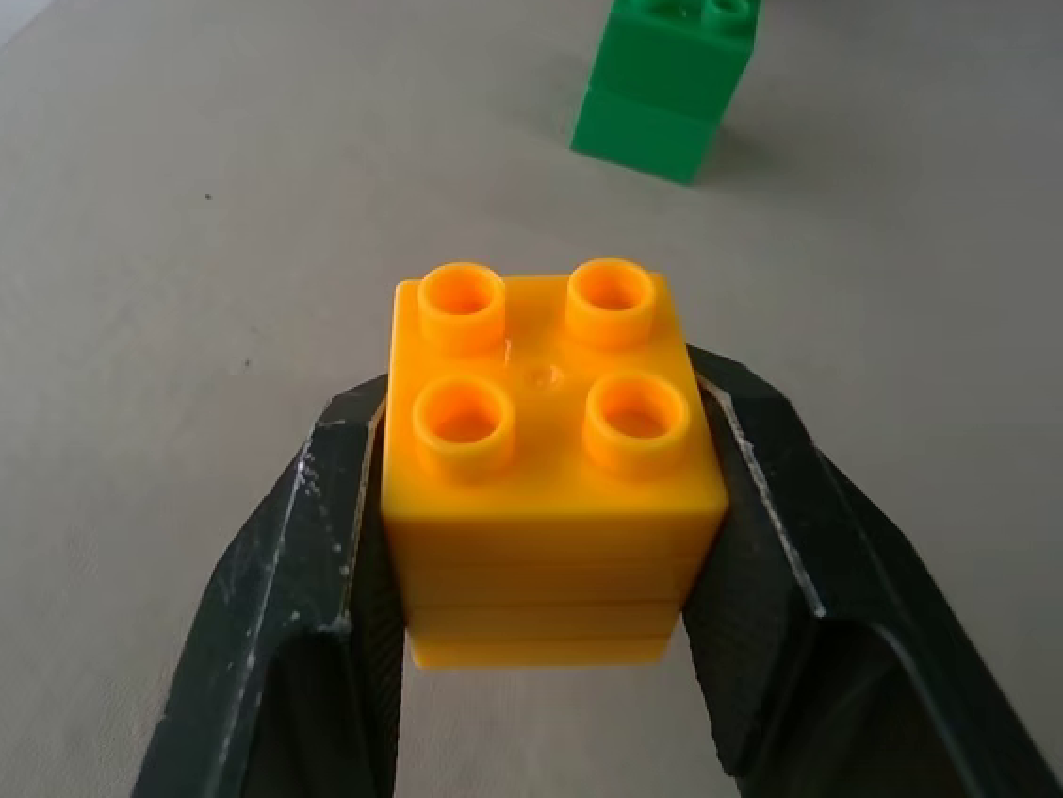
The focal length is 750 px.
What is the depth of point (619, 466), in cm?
6.8
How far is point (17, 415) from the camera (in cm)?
11.7
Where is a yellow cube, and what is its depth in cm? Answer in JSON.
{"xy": [545, 457], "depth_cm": 7.0}
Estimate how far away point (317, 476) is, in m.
0.07
